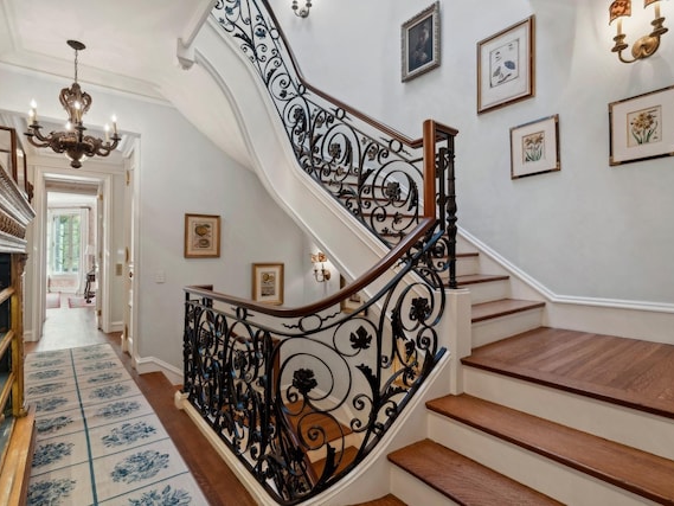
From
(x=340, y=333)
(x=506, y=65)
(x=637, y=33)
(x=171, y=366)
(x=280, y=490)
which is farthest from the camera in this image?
(x=340, y=333)

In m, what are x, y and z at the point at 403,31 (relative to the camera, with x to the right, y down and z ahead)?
(0.74, -2.49, 3.90)

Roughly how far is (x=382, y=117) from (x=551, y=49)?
186 centimetres

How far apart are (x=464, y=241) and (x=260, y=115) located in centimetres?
224

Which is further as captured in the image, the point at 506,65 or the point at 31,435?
the point at 506,65

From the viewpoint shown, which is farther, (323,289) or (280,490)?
(323,289)

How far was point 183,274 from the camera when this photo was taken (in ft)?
13.3

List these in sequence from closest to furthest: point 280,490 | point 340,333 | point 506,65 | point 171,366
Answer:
1. point 280,490
2. point 506,65
3. point 171,366
4. point 340,333

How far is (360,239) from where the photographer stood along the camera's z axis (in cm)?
248

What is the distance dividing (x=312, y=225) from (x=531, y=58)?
2.24 meters

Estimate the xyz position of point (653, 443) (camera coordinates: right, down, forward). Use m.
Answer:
(1.16, 0.70, 1.29)

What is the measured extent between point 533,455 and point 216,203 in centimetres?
398

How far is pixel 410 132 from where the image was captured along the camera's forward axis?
388 cm

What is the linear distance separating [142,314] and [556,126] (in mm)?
4309

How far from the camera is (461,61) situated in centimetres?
336

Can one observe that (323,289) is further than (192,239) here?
Yes

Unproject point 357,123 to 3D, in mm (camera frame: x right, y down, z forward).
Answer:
(250, -1629, 4365)

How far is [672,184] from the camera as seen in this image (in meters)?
2.18

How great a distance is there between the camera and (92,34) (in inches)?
106

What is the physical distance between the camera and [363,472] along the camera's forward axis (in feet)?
5.09

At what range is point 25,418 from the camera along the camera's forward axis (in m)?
2.07

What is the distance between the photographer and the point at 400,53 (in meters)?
3.94

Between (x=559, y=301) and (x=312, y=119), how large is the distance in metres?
2.64
